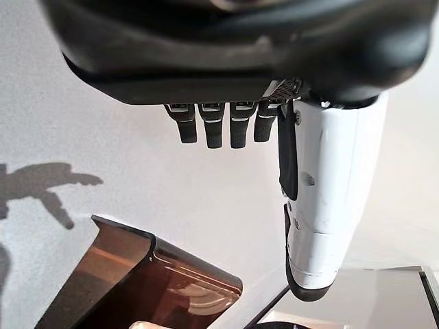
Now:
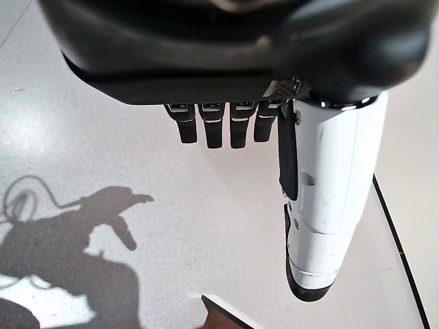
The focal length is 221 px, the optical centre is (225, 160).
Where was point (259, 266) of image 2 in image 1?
[161, 189]
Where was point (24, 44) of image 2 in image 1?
out of view
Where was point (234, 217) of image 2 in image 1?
[135, 143]
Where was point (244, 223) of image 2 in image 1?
[146, 150]
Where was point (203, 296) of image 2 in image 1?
[93, 215]
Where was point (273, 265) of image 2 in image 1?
[176, 188]
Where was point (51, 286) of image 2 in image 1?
out of view
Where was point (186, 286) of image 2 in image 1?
[72, 206]
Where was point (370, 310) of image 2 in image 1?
[263, 223]
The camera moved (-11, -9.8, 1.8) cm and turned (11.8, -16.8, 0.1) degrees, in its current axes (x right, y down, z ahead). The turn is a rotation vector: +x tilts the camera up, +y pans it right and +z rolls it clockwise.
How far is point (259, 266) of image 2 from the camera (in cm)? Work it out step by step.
Same point in image 1: (161, 189)
Lens distortion: small
With the camera's turn undone = (161, 189) rotated by (-11.8, 16.8, -0.1) degrees = (226, 235)
Shift in x = 226 - 259 = -33 px
Pixels from centre = 226 - 225 = 1 px
Depth = (focal length * move right - pixels from centre * move ahead) / shift = (221 * (-11) - 1 * 1.8) / (-33) = (-2431 - 1.8) / (-33) = -2432.8 / (-33) = 73.7 cm
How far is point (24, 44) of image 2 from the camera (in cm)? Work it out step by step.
Same point in image 1: out of view, so can't triangulate
Estimated depth: about 62.7 cm
